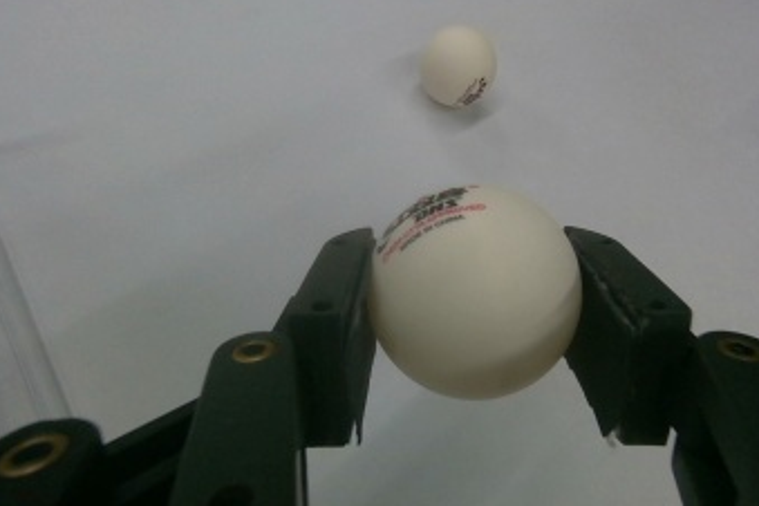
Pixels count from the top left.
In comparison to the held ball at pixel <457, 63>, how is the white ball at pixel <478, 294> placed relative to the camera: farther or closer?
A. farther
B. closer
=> B
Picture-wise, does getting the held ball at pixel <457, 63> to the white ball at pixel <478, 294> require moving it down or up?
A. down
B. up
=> A
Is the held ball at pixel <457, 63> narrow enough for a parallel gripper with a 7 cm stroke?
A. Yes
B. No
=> A
